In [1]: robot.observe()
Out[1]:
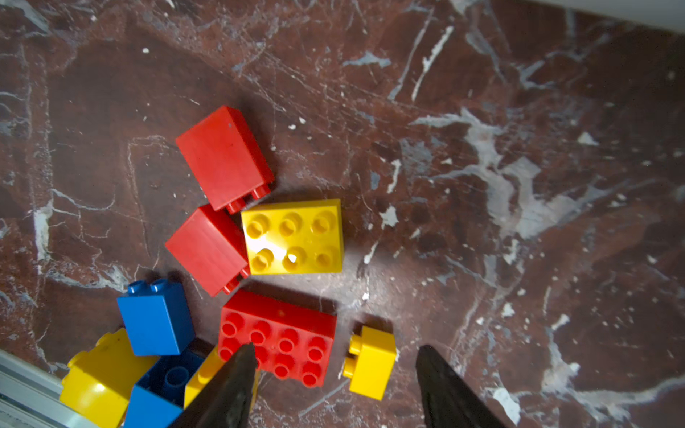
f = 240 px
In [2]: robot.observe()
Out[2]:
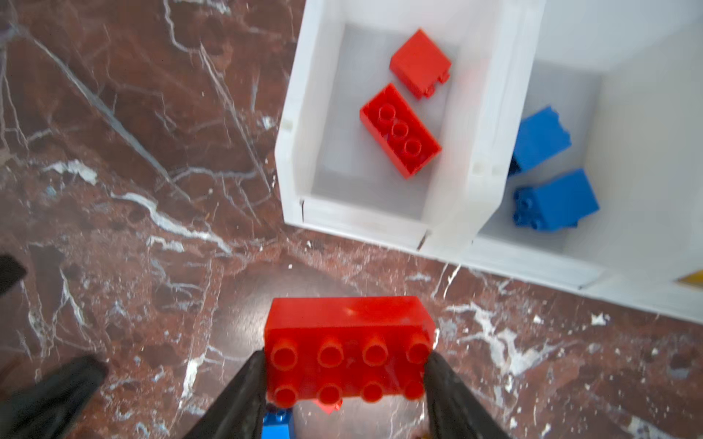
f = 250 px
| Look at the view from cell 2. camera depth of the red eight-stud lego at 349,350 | 9.1 centimetres |
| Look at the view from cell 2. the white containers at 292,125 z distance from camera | 14.5 centimetres |
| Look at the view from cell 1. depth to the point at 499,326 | 14.2 centimetres |
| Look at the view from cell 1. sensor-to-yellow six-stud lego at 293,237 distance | 11.7 centimetres |
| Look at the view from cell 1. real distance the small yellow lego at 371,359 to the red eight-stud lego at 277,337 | 5.3 centimetres |
